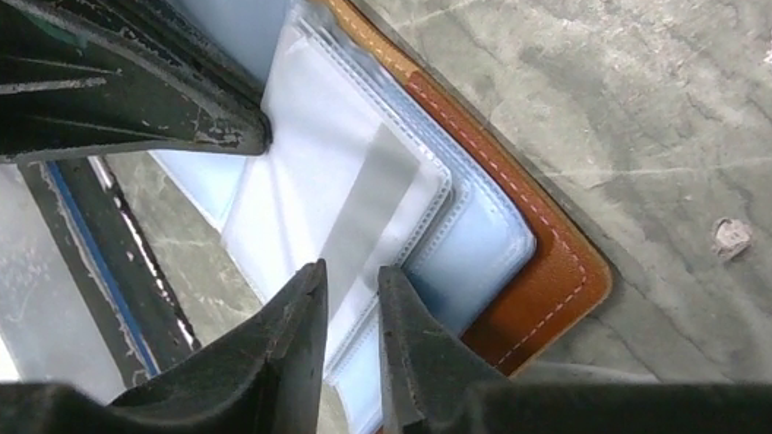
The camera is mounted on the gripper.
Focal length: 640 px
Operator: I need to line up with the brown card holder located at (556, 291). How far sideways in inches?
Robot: right 1.6
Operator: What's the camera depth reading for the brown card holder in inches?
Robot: 4.8
